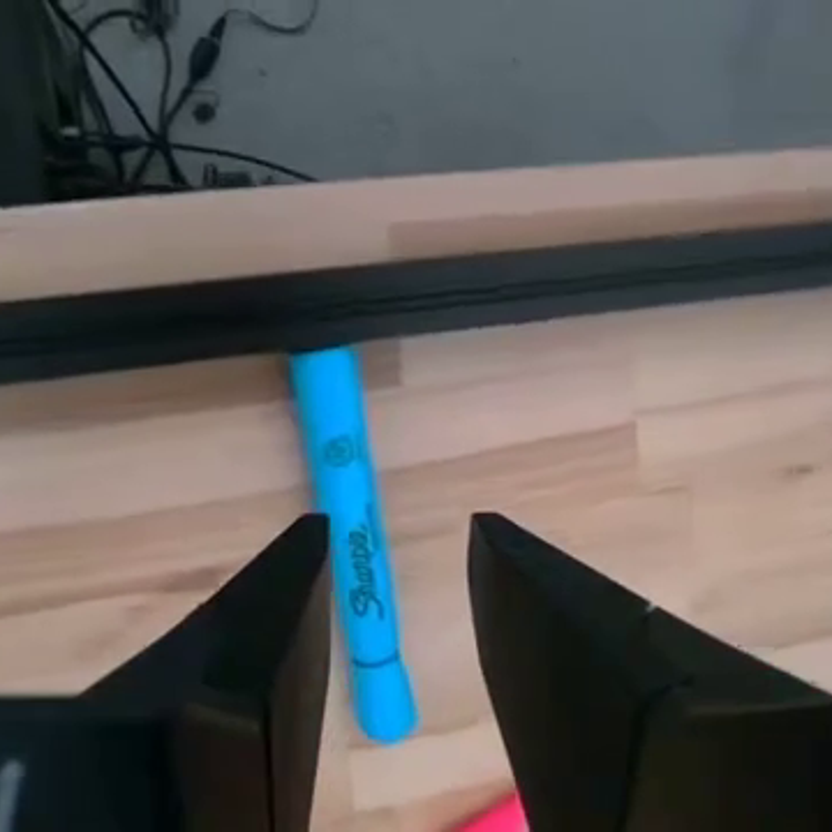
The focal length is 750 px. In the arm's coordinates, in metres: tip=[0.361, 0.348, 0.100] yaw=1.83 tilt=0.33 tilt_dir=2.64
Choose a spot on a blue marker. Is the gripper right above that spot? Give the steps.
Blue marker: pixel (322, 370)
Spot straight below the gripper: (287, 449)
Gap right in the image ≈ 0.006 m
Gap up in the image ≈ 0.023 m
Image right, in the arm's axes = (cos(yaw), sin(yaw)) = (cos(1.83), sin(1.83)) = (-0.256, 0.967)
Image up, in the arm's axes = (-sin(yaw), cos(yaw)) = (-0.967, -0.256)
Move = gap right × image right + gap up × image up = 0.006 × (-0.256, 0.967) + 0.023 × (-0.967, -0.256) = (-0.024, 0.000) m
Target = tip + move = (0.361, 0.348) + (-0.024, 0.000) = (0.337, 0.348) m
Length of the move = √((-0.024)² + 0.000²) = 0.024 m
Lined up (within 0.02 m)? 0.024 ≥ 0.02, so no
